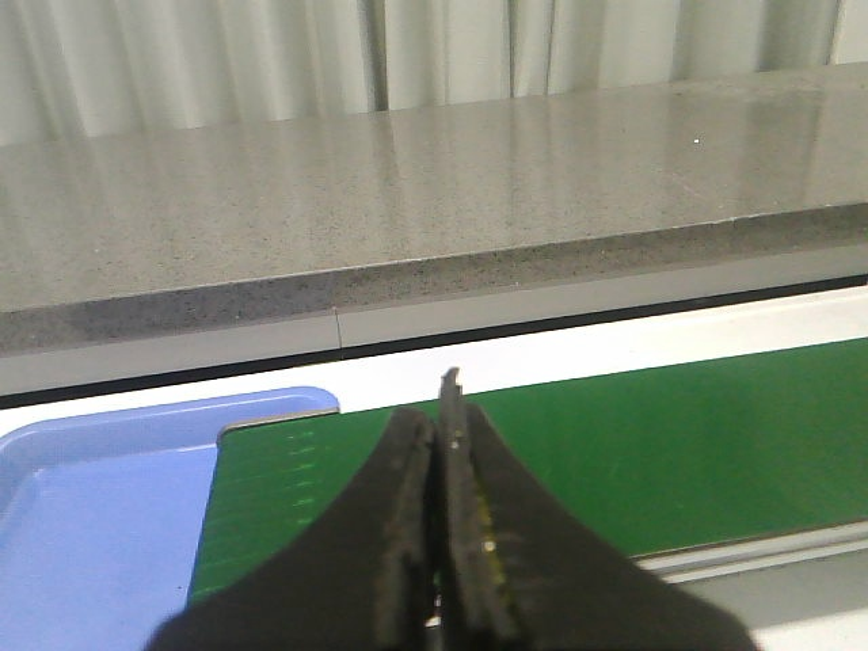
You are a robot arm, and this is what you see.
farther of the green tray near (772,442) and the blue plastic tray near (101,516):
The blue plastic tray
